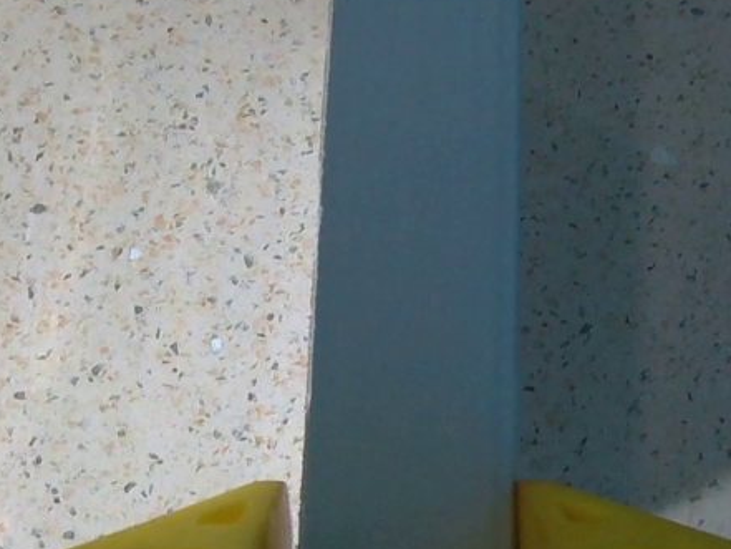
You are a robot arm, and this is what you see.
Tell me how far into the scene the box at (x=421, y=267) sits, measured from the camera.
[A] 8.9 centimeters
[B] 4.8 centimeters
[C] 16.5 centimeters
[A] 8.9 centimeters

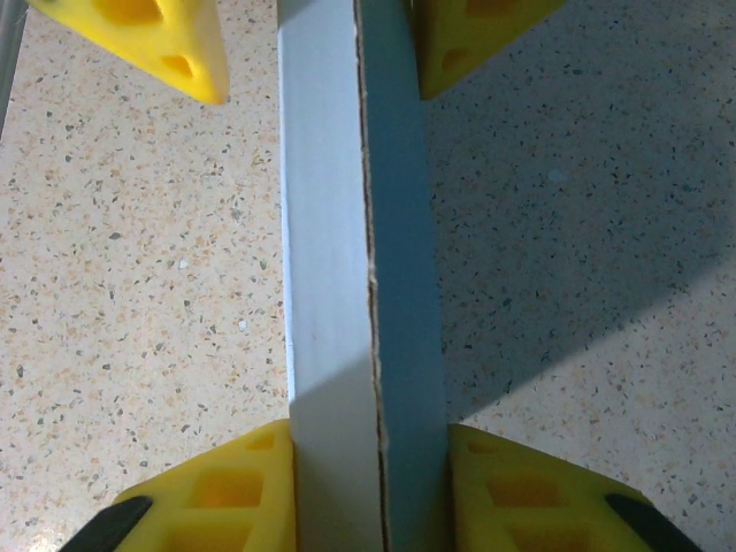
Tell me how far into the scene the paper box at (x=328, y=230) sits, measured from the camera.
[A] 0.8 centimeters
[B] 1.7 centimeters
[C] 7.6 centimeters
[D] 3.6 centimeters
[C] 7.6 centimeters

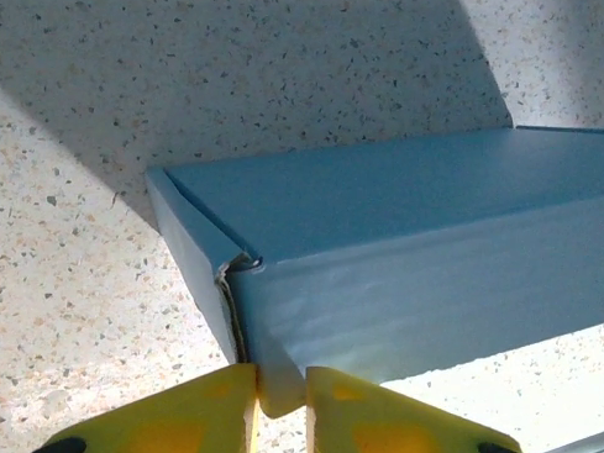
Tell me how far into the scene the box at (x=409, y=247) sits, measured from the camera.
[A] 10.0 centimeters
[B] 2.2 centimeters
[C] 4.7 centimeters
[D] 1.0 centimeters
[A] 10.0 centimeters

